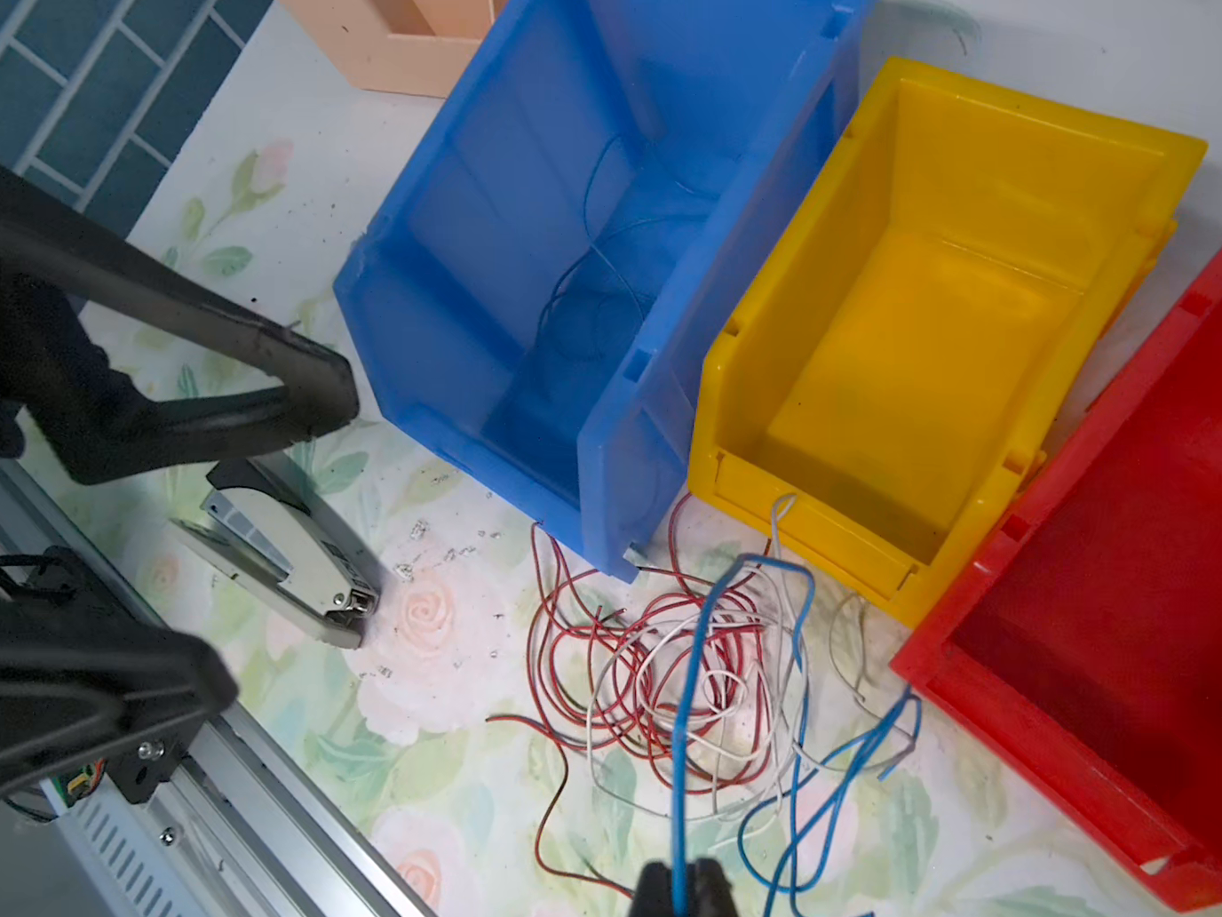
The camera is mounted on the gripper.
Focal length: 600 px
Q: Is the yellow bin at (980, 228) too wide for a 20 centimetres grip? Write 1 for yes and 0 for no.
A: 0
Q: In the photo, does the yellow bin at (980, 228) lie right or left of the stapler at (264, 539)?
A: right
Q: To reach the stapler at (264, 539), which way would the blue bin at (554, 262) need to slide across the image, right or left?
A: left
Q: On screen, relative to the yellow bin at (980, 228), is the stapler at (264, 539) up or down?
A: down
